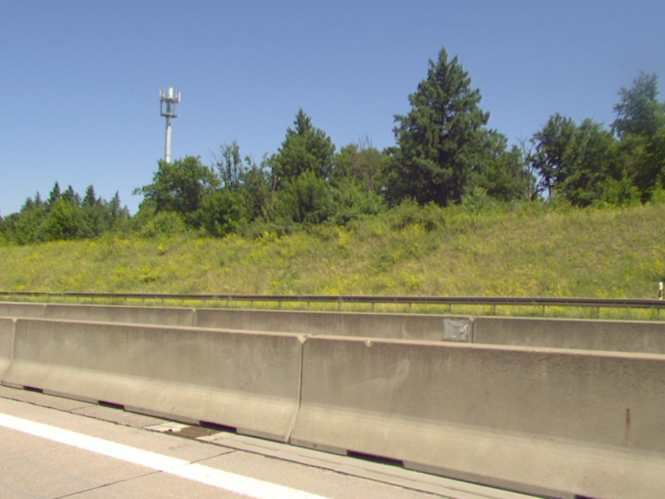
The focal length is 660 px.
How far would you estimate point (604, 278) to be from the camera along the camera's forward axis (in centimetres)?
2890

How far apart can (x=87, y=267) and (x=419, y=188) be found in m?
35.8

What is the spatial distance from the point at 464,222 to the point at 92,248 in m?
39.7

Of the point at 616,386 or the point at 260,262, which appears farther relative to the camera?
the point at 260,262

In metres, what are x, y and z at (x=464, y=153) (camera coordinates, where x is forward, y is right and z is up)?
(72.98, 14.38, 10.09)

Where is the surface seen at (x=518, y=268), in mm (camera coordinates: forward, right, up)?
(32490, 9071, -947)

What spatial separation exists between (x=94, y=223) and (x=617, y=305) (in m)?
58.4

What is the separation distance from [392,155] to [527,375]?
73481mm

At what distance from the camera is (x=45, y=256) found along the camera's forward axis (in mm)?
68564

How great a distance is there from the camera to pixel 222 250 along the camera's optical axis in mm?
51455

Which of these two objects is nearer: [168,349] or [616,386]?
[616,386]

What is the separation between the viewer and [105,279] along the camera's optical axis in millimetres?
55414

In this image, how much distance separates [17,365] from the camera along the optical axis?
9.86 metres

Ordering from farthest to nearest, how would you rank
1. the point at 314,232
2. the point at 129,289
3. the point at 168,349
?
the point at 129,289
the point at 314,232
the point at 168,349

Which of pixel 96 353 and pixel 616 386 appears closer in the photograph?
pixel 616 386

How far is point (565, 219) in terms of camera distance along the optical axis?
3514 centimetres

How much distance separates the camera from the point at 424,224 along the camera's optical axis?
4025 centimetres

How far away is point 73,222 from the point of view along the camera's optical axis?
72228 millimetres

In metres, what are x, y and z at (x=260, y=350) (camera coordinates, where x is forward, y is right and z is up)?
(6.66, -0.73, -1.00)

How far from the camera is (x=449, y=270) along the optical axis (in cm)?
3480

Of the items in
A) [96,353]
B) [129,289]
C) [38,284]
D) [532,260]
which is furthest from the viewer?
[38,284]

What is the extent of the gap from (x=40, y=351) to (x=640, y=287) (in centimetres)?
2451

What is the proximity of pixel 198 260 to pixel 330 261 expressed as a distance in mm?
13823
